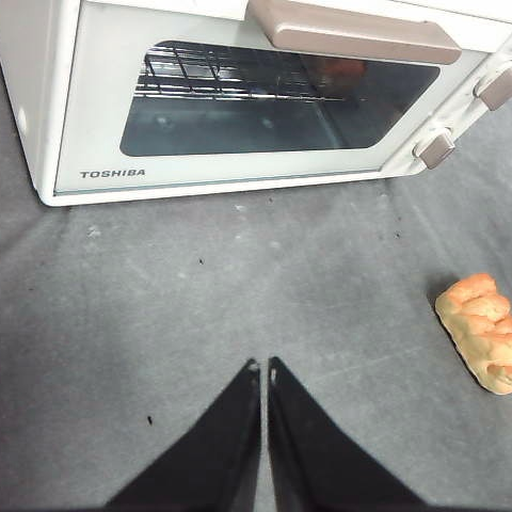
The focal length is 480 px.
In the left-right direction, the bread is displaced from the claw by 7 inches to the right.
The forward distance from the fingertips along the gripper's axis to the bread is 10 inches.
